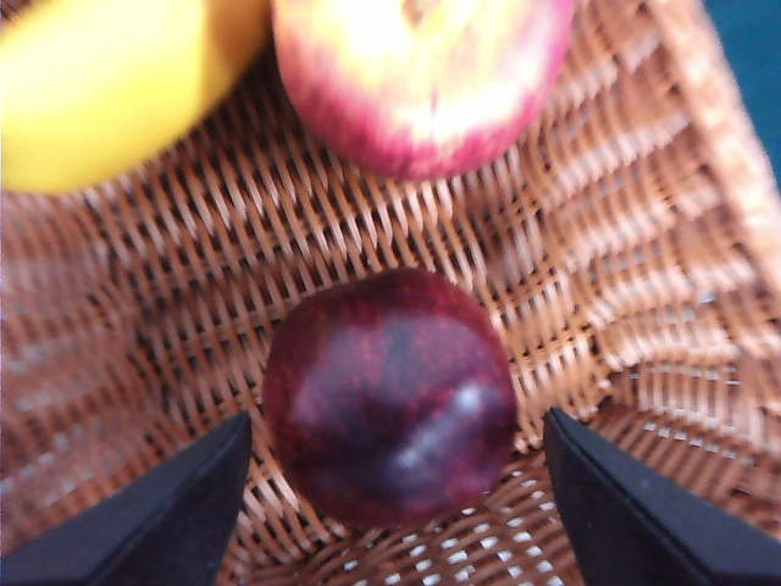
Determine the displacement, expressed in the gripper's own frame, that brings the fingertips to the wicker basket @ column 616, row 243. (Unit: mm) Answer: Shift 62 millimeters to the right, 28 millimeters up and 51 millimeters forward.
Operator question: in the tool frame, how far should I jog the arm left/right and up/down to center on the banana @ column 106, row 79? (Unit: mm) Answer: To center the banana @ column 106, row 79 on the tool axis, the gripper moves 63 millimeters to the left and 72 millimeters up.
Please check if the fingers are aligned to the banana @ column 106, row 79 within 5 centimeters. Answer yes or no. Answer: no
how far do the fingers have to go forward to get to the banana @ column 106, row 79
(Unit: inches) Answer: 0.9 inches more.
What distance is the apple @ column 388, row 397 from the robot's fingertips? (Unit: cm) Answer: Roughly 1.5 centimeters.
